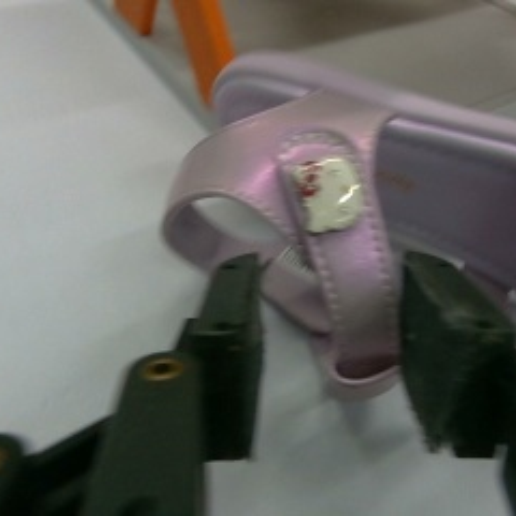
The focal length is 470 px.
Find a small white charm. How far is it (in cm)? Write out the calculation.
Position in the image: (327, 181)
Edge pixels: (321, 162), (340, 228)
Span in the image = √((340 − 321)² + (228 − 162)²) = 69 px
Actual span ≈ 1.3 cm
Depth = focal length × actual span / span in the image = 470 × 1.3 / 69 = 8.9 cm
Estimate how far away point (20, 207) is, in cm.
17.4
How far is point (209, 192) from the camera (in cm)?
9.5
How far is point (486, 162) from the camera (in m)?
0.106
